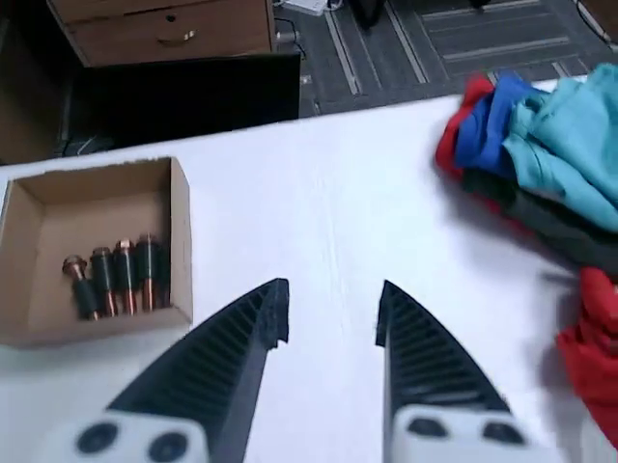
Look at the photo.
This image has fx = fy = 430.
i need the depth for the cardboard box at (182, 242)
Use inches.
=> 14.8 in
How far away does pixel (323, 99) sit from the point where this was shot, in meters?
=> 1.445 m
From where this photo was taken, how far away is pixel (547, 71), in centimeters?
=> 151.2 cm
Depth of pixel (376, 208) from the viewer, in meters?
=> 0.418 m
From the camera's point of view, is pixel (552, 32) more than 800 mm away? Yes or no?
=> Yes
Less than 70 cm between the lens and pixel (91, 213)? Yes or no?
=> Yes
